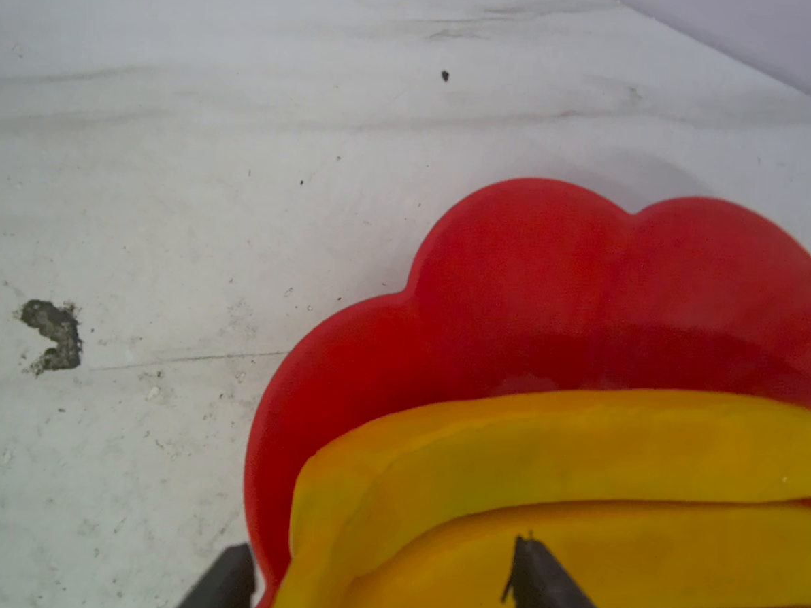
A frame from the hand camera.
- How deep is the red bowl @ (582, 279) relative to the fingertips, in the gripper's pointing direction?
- 0.093 m
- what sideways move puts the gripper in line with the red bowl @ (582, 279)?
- right by 0.077 m
